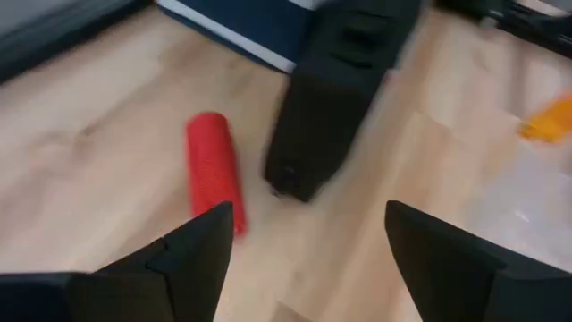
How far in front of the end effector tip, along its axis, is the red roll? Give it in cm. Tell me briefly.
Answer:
Approx. 11.1 centimeters.
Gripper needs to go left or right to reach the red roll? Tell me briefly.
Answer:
For the red roll, it's left.
